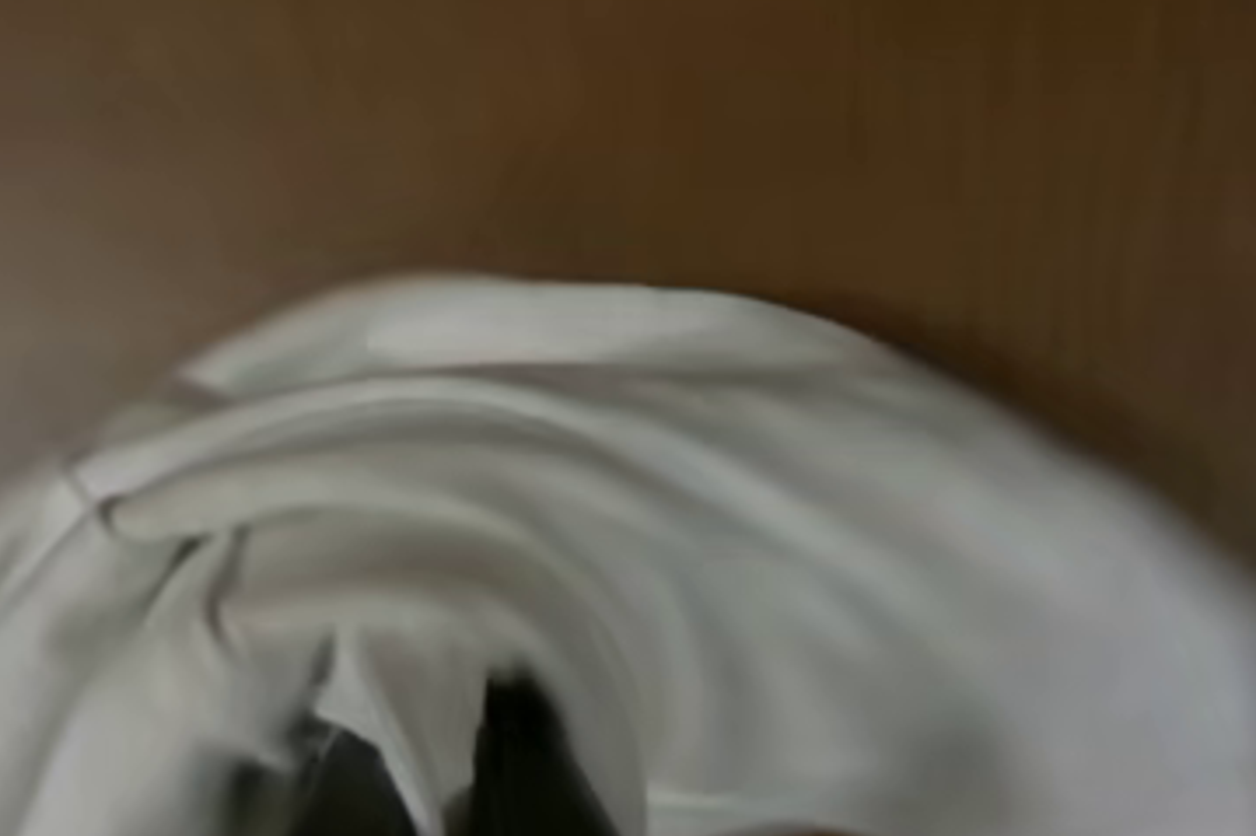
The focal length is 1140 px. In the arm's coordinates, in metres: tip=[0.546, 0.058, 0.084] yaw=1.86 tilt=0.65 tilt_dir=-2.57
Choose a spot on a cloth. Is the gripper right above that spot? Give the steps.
Cloth: at (872, 631)
Where the gripper would land: (575, 627)
Error right in the picture ≈ 0.043 m
Error up in the picture ≈ 0.001 m
Picture right, in the arm's axes = (cos(yaw), sin(yaw)) = (cos(1.86), sin(1.86)) = (-0.285, 0.958)
Picture up, in the arm's axes = (-sin(yaw), cos(yaw)) = (-0.958, -0.285)
Move = error right × picture right + error up × picture up = 0.043 × (-0.285, 0.958) + 0.001 × (-0.958, -0.285) = (-0.013, 0.041) m
New position = tip + move = (0.546, 0.058) + (-0.013, 0.041) = (0.533, 0.099) m
Distance to move = √((-0.013)² + 0.041²) = 0.043 m
Lined up (within 0.02 m)? 0.043 ≥ 0.02, so no
